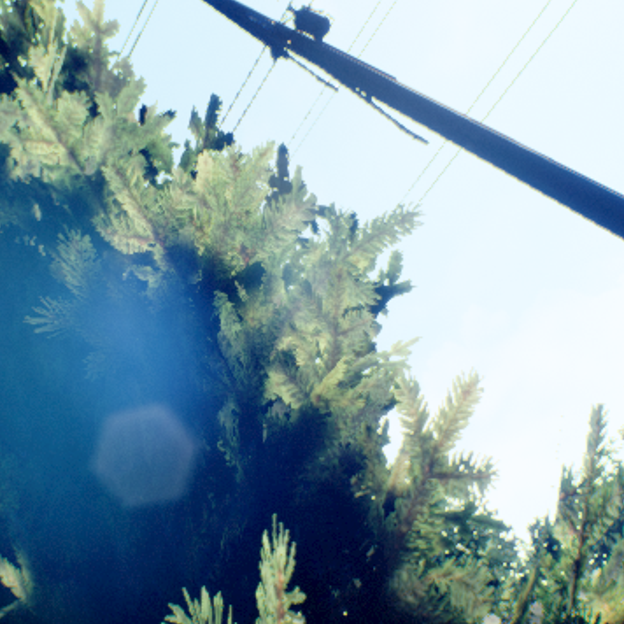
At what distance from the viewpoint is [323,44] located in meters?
5.65

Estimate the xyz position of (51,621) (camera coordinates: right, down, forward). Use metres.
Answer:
(-0.62, 0.74, 1.27)

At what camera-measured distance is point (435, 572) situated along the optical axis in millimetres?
1829

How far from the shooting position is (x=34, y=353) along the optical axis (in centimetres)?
227

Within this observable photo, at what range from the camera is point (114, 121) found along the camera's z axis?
220cm

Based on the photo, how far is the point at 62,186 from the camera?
2208 mm

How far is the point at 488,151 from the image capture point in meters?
4.22

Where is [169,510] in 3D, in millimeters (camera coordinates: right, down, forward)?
(-637, 873, 2415)

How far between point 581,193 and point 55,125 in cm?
311

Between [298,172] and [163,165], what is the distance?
0.89 meters

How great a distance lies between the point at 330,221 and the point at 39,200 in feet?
3.66

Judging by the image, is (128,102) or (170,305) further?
(128,102)

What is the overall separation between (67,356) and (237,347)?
1.08 meters

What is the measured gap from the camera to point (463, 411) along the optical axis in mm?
1863

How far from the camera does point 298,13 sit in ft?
19.5

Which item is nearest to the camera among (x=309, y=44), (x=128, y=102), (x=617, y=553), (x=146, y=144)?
(x=617, y=553)

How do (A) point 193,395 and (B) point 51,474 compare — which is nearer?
(A) point 193,395

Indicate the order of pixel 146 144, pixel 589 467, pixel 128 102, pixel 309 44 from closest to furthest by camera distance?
pixel 589 467 → pixel 128 102 → pixel 146 144 → pixel 309 44

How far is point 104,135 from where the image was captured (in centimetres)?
220

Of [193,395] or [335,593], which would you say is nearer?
[193,395]

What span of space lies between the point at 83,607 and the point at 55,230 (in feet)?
4.54

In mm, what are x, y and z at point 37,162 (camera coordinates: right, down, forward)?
(-1583, -868, 3018)

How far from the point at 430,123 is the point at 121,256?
314 cm
